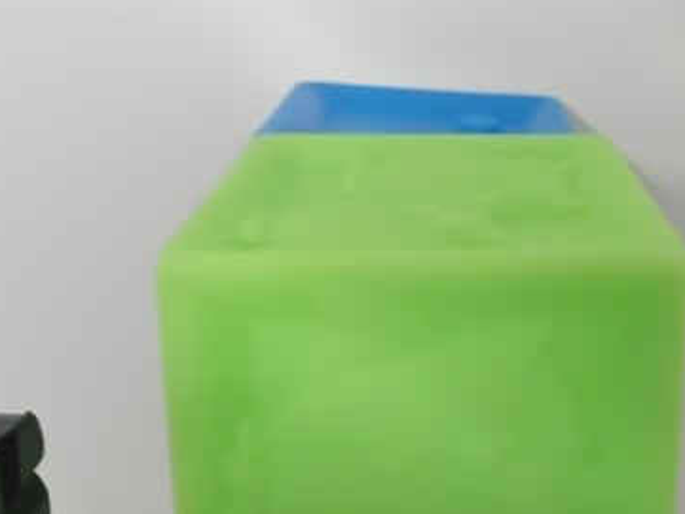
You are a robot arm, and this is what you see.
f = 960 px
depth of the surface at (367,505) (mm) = 105
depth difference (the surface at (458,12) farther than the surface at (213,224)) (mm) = 73
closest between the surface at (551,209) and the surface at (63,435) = surface at (551,209)
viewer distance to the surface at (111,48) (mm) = 190
